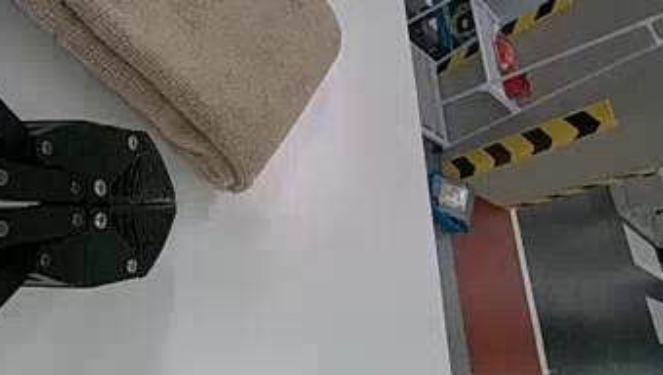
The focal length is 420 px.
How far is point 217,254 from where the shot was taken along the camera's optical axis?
0.824 ft

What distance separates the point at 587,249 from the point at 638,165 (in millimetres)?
2228

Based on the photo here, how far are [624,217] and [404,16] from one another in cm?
661.2

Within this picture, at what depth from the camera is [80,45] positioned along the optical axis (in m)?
0.206

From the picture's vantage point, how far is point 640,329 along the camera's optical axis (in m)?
4.642

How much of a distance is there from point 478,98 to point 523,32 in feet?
1.263

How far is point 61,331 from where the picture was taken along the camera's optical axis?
7.09 inches

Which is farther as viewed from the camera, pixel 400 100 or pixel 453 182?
pixel 453 182

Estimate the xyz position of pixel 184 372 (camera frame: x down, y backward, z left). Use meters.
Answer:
(0.096, -0.215, 0.077)

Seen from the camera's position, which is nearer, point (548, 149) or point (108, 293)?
point (108, 293)

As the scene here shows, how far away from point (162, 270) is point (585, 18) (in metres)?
2.287

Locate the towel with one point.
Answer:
(229, 57)

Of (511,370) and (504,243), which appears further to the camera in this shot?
(504,243)

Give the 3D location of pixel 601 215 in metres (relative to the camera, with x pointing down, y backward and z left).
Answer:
(0.333, -5.010, -3.144)

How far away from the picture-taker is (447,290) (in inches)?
82.22

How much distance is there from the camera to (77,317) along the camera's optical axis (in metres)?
0.186

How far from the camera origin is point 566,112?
192.1 centimetres

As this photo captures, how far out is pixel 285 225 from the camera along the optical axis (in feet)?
0.974
